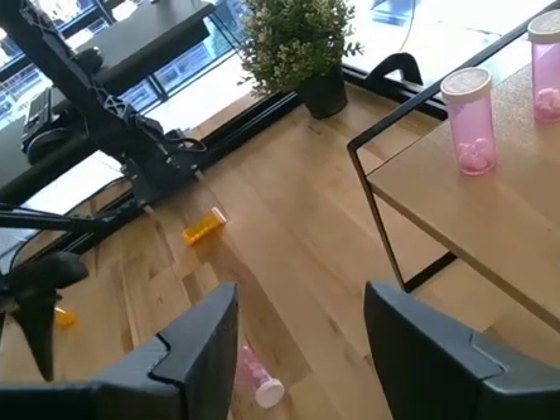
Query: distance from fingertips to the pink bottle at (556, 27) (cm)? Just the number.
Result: 23.0
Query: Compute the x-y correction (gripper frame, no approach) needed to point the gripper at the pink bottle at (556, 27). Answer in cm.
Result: 14.9 right, 8.1 up
